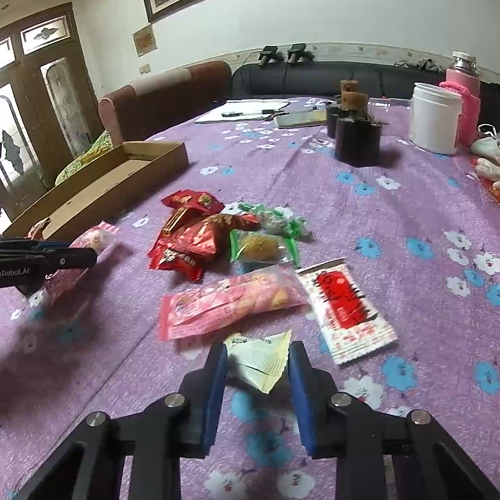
> Supposing the image were spun a quarter turn four times, would the pink packet near <198, 311> lie to the right or left of the white jar near <435, 108>?
[A] left
[B] right
A
> If a robot that mixes up left and right were told to grab the one on the right in this view, which of the white jar near <435, 108> or the white-and-red packet near <354, 328> would it grab?
[A] the white jar
[B] the white-and-red packet
B
> With x increasing rightward, is the step dx from the white-and-red packet near <354, 328> to the image centre positive?
[A] no
[B] yes
A
> If this scene were split into depth-ordered layers for compositing, would the layer for the white-and-red packet near <354, 328> sit above the layer for the white jar near <435, 108>?
[A] yes
[B] no
A
> Treating the picture as a map oriented with north at the top, which is further south: the white-and-red packet near <354, 328> or the white jar near <435, 108>?
[A] the white jar
[B] the white-and-red packet
B
> Stitching this image onto the left end of a panorama, would the purple flowered cloth near <445, 221> sit nearer the stitch line than the far edge?
[A] yes
[B] no
A
